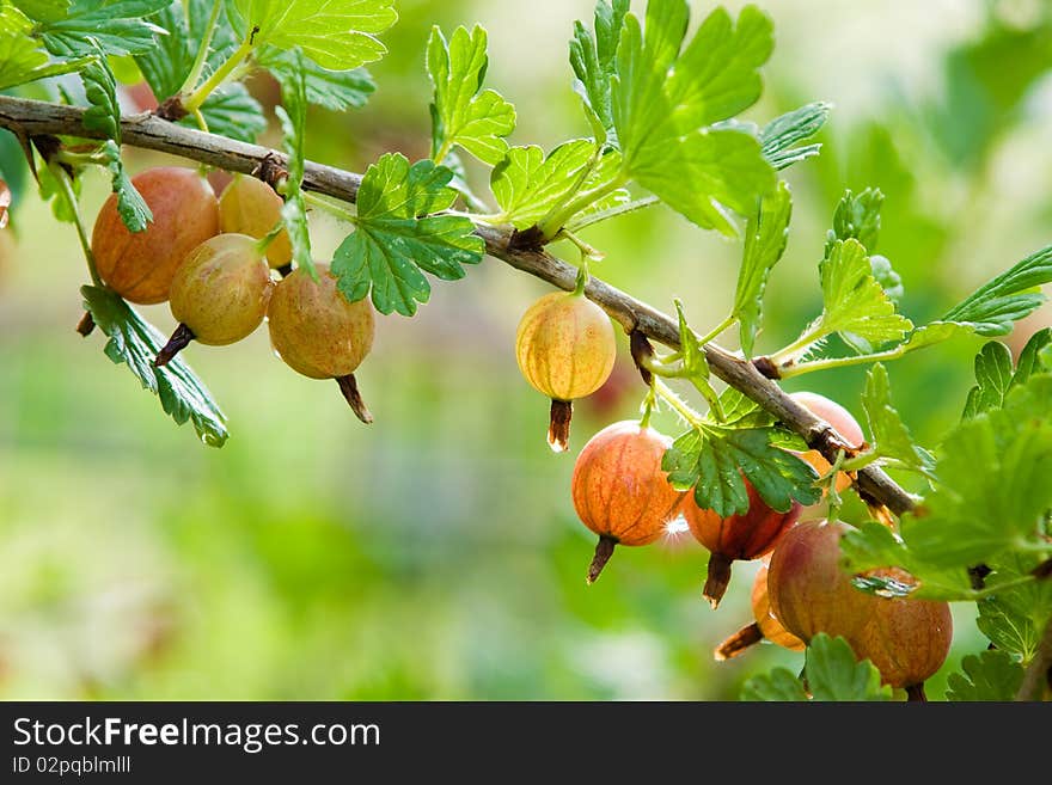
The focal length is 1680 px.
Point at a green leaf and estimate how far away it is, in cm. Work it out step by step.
Pixel: (295, 166)
Edges: (293, 51), (300, 267)
Apparent span = √((300 − 293)² + (267 − 51)²) = 216 px
Actual span ≈ 3.2 cm
Depth = focal length × actual span ÷ apparent span = 1680 × 3.2 ÷ 216 = 24.9 cm
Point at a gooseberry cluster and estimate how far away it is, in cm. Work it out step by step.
Pixel: (753, 534)
Edges: (517, 348), (933, 674)
Apparent span = √((933 − 517)² + (674 − 348)²) = 529 px
Actual span ≈ 8.8 cm
Depth = focal length × actual span ÷ apparent span = 1680 × 8.8 ÷ 529 = 27.9 cm
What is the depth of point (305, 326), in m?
0.270
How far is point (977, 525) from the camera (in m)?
0.235
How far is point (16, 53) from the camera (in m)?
0.266
